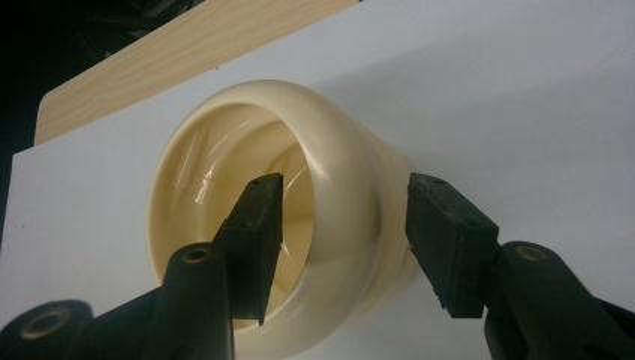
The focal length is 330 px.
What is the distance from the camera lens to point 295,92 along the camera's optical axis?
0.319 feet

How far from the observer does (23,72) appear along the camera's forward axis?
0.98 meters

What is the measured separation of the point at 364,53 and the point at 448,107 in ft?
0.21

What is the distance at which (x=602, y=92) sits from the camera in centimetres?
14.3

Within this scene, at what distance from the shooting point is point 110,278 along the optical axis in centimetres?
30.4

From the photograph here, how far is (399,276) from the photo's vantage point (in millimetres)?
170

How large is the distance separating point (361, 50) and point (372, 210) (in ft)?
0.48

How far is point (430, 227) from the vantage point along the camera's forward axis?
84mm

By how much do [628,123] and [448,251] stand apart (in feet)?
0.41

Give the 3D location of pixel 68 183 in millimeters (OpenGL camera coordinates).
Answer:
(-286, -5, -372)

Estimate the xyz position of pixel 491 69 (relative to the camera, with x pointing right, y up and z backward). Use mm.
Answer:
(90, 56, -167)

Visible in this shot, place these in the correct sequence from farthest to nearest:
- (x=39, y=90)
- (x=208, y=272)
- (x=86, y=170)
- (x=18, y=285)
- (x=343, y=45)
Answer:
(x=39, y=90) → (x=18, y=285) → (x=86, y=170) → (x=343, y=45) → (x=208, y=272)

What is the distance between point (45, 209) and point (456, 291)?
478 millimetres

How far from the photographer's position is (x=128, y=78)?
0.38 metres

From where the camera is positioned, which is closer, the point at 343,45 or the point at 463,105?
the point at 463,105

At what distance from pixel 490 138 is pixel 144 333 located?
0.542 ft

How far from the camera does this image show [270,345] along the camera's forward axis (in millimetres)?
91

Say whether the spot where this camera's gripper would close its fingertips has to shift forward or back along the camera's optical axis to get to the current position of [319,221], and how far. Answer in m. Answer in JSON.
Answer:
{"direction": "back", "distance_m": 0.026}

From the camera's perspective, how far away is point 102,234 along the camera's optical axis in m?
0.32

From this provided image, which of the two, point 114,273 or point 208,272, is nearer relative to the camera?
point 208,272

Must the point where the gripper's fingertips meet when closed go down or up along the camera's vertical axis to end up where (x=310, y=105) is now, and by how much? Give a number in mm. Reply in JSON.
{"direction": "up", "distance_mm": 28}

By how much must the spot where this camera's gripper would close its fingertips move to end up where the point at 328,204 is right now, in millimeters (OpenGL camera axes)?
(-6, 0, 26)

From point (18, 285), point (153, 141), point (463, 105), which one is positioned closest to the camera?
point (463, 105)

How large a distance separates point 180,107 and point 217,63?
5.2 cm

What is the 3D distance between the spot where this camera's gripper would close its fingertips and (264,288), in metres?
0.05

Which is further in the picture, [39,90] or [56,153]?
[39,90]

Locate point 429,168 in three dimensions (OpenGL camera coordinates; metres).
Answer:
(0.060, 0.006, -0.175)
